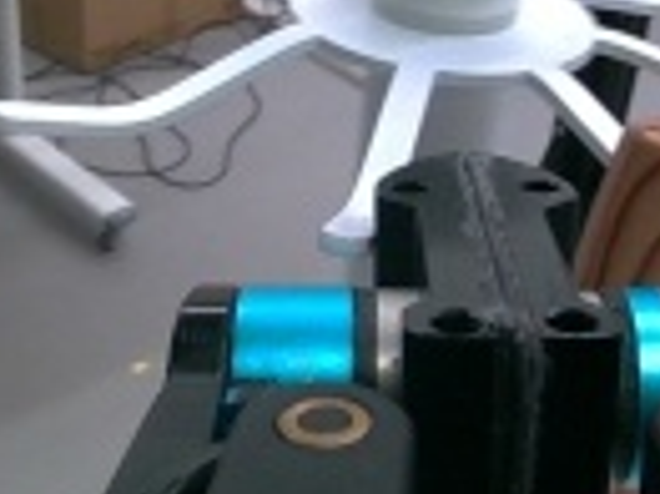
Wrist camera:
I'm trying to figure out if the surface at <188, 37> or the surface at <259, 471> is closer to the camera. Which?

The surface at <259, 471>.

So how far away from us is the surface at <103, 274> in this picture (m)? A rough figure will do.

Roughly 1.8 m.

farther from camera: the surface at <239, 7> or the surface at <506, 476>?

The surface at <239, 7>.

Determine the distance from the surface at <188, 37> to the surface at <103, 274>. [m] A rough figure will do.

Roughly 0.9 m.

